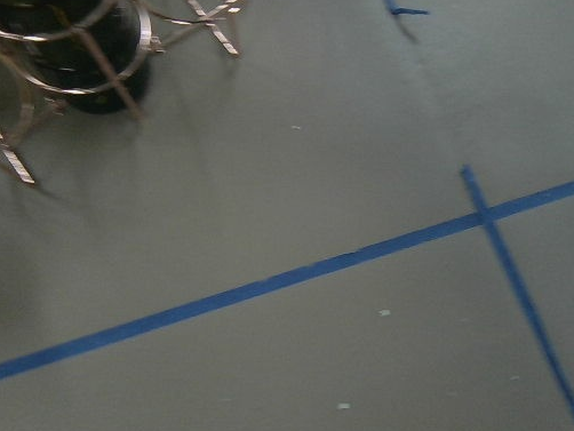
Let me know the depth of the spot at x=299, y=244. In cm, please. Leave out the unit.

39.6

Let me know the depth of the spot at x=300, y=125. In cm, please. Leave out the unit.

41.8

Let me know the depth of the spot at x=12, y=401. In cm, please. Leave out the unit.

38.3

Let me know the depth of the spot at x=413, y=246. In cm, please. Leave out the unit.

39.1

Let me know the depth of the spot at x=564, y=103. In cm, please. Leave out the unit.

40.9

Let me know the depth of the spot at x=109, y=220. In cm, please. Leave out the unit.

40.8

